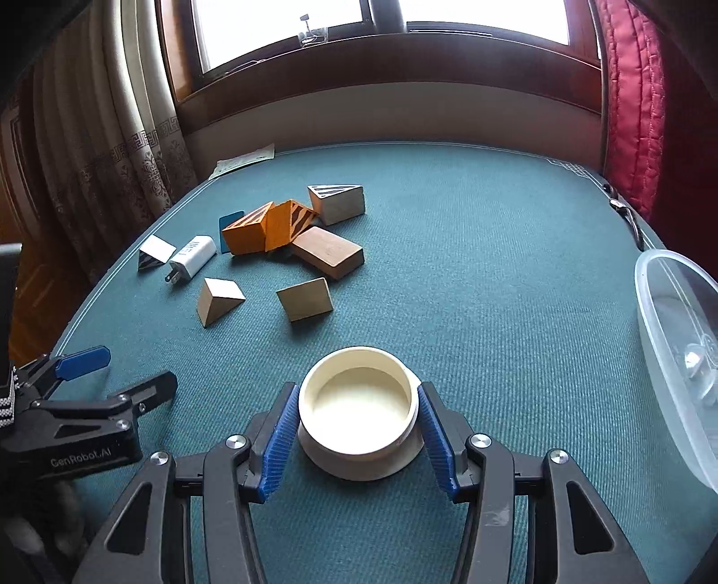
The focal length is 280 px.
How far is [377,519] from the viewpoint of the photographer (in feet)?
0.310

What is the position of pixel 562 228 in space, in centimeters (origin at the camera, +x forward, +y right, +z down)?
(21.1, 20.0, -8.6)

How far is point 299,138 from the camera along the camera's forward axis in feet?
1.661

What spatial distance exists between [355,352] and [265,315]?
0.288 feet

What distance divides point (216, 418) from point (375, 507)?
9.8 cm

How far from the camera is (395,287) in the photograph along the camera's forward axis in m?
0.184

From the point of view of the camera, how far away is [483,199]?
256 millimetres

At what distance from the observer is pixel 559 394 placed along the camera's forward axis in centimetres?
11.6

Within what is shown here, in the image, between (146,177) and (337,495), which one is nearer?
(337,495)

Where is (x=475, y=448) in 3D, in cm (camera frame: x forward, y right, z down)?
(7.2, 3.4, 4.0)

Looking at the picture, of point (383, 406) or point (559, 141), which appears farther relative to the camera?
point (559, 141)

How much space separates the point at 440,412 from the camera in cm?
9.2

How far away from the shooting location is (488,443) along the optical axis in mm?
73

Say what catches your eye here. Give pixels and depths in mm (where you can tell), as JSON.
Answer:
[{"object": "clear plastic container", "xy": [678, 324]}, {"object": "green table", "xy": [471, 270], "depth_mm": 186}, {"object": "cream round cup", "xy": [359, 404], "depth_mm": 118}]

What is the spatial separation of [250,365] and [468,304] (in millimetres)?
141

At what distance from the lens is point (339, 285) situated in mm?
192

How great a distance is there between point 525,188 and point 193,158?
31.28 inches
